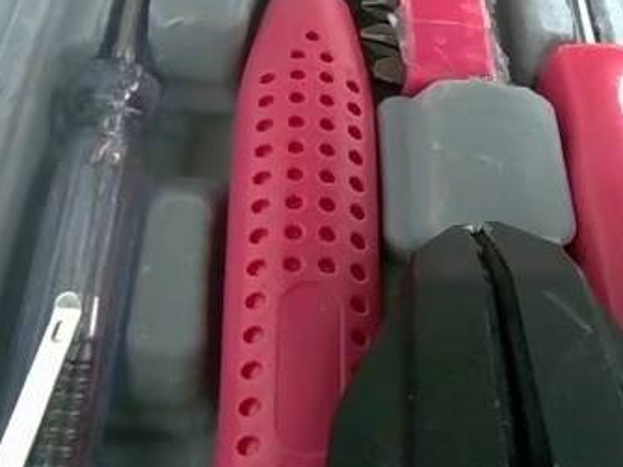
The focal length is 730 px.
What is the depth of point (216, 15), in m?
0.11
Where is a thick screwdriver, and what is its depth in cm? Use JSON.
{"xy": [302, 231], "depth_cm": 9.6}
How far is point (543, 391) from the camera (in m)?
0.06
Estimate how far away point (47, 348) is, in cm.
7.9
